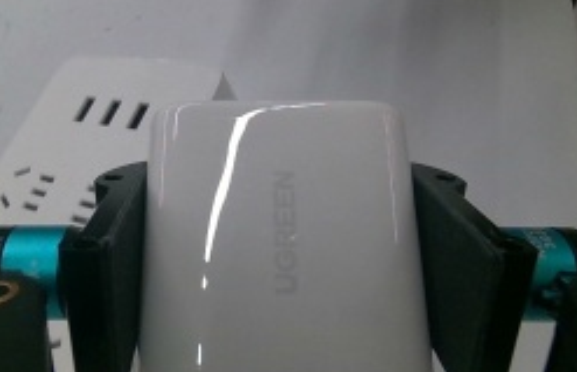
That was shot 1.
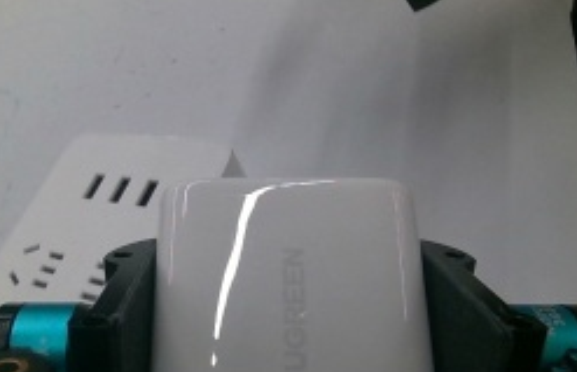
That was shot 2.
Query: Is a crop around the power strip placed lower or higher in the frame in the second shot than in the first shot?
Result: Lower
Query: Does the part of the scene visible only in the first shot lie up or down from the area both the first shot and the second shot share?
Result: Down
